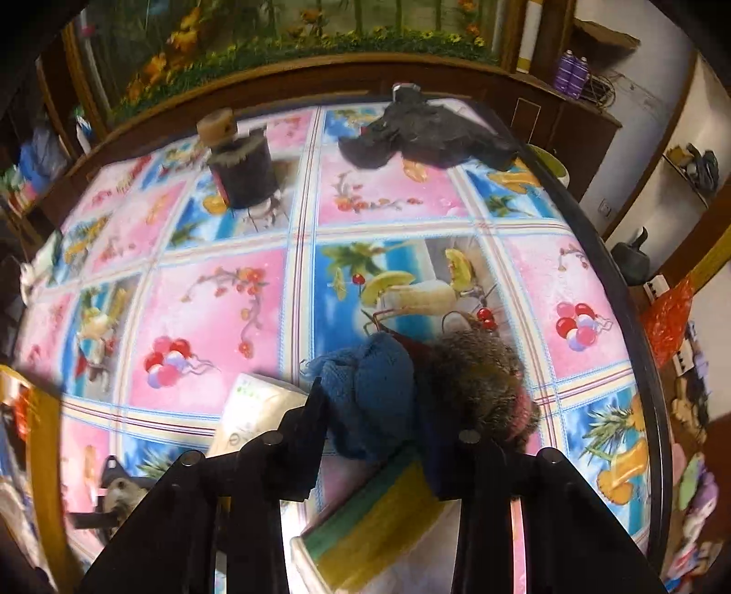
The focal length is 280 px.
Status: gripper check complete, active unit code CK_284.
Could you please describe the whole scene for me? A gripper with dark jaws is reaching over a table with a colourful patterned covering of fruit and tropical pictures. Several items lie on the table, including a fuzzy brown object, a bunched blue fabric item and a crumpled black item. Behind the table is a wood-framed panel with plants and flowers, and there are cluttered shelves to the right.
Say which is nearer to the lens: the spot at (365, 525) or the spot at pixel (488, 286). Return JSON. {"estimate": "spot at (365, 525)"}
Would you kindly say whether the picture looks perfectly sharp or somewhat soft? The picture looks somewhat soft, with blurred fine details.
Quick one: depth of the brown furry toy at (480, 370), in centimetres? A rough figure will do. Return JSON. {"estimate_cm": 11}
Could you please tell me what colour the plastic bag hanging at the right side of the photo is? The plastic bag on the right is red.
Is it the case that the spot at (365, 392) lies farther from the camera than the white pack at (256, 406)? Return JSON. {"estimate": false}
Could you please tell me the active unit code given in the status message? CK_284
